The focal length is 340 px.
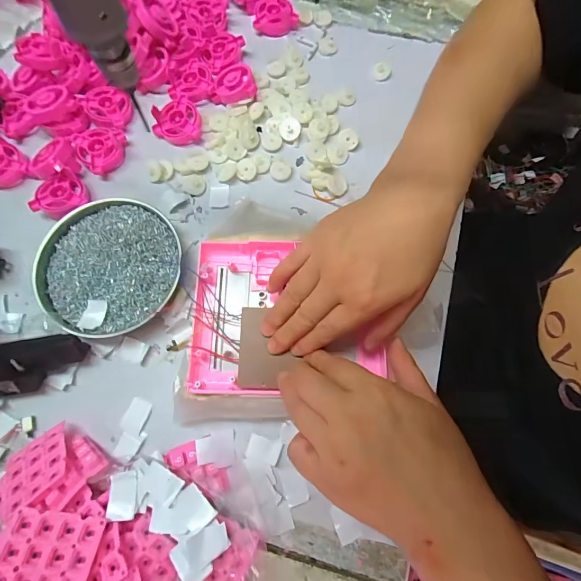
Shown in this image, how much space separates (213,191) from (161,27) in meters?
0.197

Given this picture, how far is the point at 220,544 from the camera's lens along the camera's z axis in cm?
25.0

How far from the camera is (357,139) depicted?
38.1cm

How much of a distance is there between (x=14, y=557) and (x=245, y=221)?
31.2cm

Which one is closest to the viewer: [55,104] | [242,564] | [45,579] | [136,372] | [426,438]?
[426,438]

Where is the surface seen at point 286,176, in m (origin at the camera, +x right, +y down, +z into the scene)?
(-0.004, -0.125, 0.374)

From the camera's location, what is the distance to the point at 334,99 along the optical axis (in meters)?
0.400

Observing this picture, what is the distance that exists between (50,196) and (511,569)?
1.529 feet

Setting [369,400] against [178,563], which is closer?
[369,400]

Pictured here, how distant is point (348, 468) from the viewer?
0.200m

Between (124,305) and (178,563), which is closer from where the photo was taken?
(178,563)

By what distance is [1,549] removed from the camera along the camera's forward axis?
225 millimetres

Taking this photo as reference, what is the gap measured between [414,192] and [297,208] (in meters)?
0.163

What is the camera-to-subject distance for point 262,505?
285 millimetres

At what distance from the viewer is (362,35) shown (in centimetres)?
43.2

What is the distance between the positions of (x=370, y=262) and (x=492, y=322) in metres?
0.260

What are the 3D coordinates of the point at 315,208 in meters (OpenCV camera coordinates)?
(0.026, -0.087, 0.365)

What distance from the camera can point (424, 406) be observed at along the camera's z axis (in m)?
0.211

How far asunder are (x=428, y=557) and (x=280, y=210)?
1.001 feet

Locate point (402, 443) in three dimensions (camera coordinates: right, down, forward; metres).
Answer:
(0.063, 0.086, 0.192)

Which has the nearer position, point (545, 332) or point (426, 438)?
point (426, 438)

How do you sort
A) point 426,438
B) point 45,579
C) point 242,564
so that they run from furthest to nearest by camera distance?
1. point 242,564
2. point 45,579
3. point 426,438

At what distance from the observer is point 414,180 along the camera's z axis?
0.746ft
